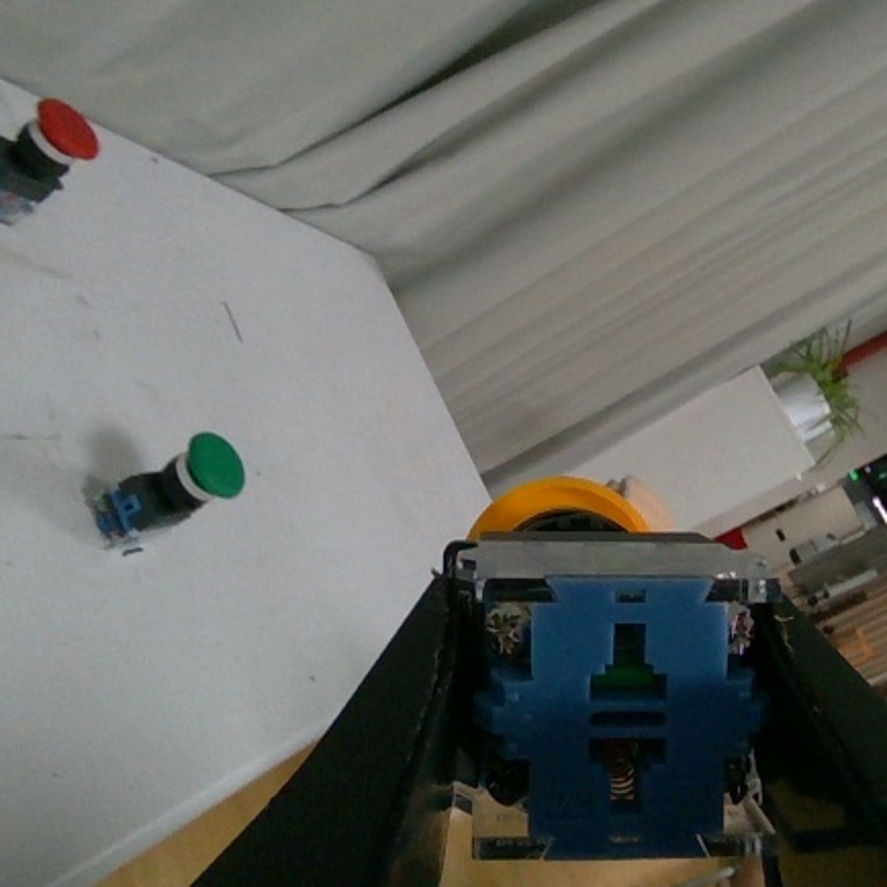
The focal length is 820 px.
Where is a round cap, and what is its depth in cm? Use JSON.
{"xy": [217, 469], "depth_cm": 42.2}
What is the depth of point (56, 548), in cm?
39.6
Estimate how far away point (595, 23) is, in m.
0.71
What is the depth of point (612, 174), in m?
1.00
